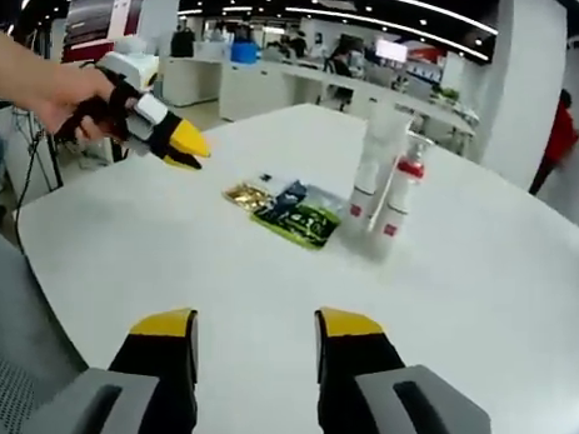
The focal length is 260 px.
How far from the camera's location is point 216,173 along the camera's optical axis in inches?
19.09

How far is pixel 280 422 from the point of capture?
0.563 feet

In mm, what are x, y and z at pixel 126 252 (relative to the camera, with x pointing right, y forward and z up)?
(-201, 284, -48)

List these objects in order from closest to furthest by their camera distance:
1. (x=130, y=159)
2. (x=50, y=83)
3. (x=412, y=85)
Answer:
(x=50, y=83), (x=130, y=159), (x=412, y=85)

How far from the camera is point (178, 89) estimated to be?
3.099 m

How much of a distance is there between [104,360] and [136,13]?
63.4cm

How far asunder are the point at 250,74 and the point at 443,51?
181.48 inches

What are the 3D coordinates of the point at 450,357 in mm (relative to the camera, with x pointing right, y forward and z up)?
(194, 236, -166)

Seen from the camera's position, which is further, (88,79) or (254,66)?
(254,66)

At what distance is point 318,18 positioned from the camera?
4.481 metres

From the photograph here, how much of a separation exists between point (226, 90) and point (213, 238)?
114.15 inches

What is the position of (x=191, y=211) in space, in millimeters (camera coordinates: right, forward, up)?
(-145, 376, 6)

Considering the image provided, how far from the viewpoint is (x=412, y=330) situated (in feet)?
0.876

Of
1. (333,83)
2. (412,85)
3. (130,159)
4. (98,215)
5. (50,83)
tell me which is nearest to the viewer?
(50,83)

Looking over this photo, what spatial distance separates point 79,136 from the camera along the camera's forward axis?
21.8 cm

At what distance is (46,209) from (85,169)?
5.962ft

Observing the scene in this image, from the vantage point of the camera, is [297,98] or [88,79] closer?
[88,79]

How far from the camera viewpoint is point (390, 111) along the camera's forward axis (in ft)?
0.986

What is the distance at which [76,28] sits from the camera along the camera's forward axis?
1.301ft

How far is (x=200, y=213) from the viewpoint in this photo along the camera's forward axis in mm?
378

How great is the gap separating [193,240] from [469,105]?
593.2cm

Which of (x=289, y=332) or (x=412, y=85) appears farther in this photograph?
(x=412, y=85)

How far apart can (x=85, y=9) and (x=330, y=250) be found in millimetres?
833
